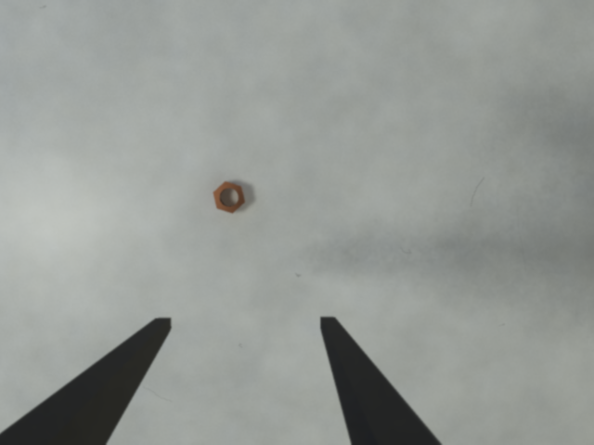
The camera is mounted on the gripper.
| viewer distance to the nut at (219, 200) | 18.1cm. |
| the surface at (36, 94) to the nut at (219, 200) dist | 11.7cm. |
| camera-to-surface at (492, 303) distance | 21.6cm. |
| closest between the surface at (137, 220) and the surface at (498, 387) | The surface at (137, 220). |
